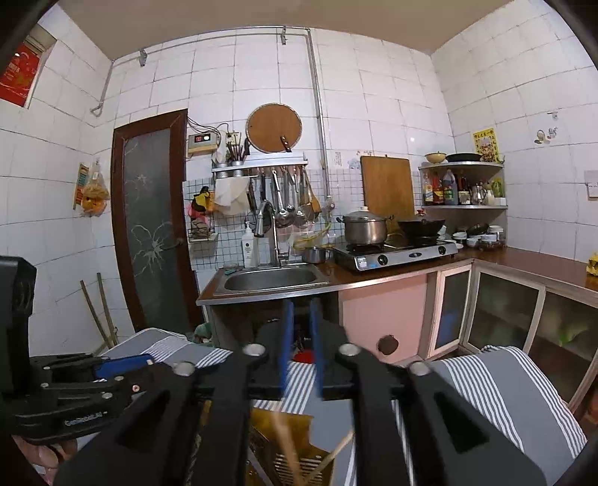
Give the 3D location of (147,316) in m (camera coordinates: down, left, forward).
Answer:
(0.541, 1.155, 1.414)

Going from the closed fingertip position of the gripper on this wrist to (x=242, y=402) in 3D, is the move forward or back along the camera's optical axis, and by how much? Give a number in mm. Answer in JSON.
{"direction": "back", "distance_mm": 79}

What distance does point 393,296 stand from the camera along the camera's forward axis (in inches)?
42.71

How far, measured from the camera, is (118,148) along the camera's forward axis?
47.13 inches

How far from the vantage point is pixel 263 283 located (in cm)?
109.2

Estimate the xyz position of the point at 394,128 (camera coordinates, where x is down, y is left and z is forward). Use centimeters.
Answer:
(-92.2, -75.1, 152.8)

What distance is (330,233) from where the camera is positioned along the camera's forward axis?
4.942ft

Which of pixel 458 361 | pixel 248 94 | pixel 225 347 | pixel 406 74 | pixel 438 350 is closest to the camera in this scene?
pixel 458 361

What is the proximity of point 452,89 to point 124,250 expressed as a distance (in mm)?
3104

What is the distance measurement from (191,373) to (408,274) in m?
1.105

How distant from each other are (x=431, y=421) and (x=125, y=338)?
82.21 inches

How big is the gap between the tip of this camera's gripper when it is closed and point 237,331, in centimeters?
99.6

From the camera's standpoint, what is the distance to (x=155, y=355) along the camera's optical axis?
44.4 centimetres

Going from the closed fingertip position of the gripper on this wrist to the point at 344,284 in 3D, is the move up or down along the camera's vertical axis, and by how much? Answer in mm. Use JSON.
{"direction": "down", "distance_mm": 128}

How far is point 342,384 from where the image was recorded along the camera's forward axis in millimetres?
62

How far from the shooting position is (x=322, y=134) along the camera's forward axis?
1423 mm

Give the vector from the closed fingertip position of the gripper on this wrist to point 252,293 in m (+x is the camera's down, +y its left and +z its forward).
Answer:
(0.162, 0.199, 0.808)

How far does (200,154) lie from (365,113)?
1221 millimetres

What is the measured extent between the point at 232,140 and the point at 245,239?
645 mm

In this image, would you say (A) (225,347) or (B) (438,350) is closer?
(A) (225,347)

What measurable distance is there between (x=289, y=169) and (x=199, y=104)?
32.35 inches

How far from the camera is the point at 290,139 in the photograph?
4.569 ft

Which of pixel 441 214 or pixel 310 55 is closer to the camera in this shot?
pixel 310 55

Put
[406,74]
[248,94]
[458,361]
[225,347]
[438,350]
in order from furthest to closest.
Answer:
1. [406,74]
2. [248,94]
3. [438,350]
4. [225,347]
5. [458,361]

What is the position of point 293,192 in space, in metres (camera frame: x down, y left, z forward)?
(-0.328, 0.035, 1.402)

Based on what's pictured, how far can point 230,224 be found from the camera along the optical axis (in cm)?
141.1

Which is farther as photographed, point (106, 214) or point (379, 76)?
point (379, 76)
